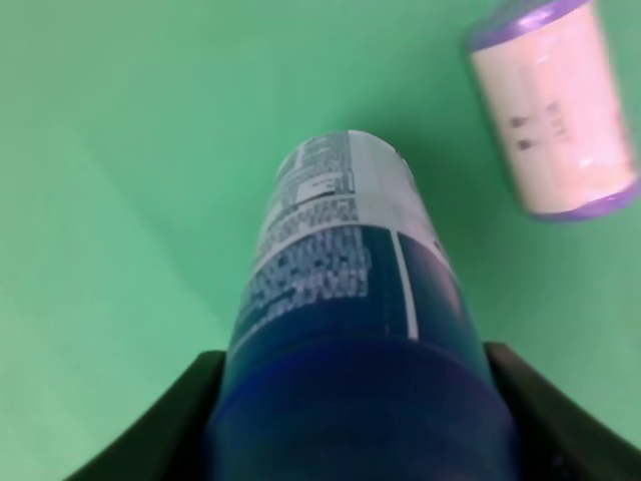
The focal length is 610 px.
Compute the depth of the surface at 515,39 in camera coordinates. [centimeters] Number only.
30.7
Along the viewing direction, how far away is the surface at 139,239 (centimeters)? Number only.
31.7
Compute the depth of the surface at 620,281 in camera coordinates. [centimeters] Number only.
41.9
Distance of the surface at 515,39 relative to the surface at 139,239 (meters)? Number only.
0.216
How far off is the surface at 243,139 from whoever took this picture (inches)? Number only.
12.8
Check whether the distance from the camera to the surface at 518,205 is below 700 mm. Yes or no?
yes
